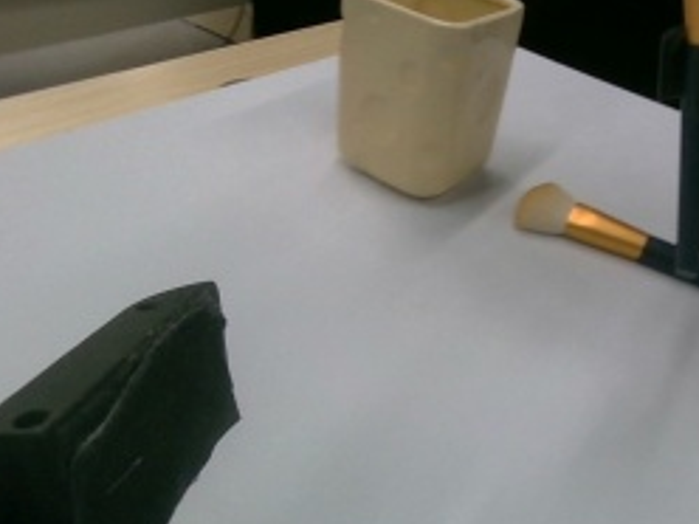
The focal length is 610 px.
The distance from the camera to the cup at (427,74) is 310 millimeters.
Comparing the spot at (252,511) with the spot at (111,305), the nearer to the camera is the spot at (252,511).
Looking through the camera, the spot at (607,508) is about 217 millimeters away.
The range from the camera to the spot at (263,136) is 412 millimeters.
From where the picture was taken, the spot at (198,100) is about 442 millimeters away.
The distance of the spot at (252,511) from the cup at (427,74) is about 217 millimeters.
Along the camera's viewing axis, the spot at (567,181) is 398 millimeters out.
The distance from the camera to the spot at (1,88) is 1494 millimeters.
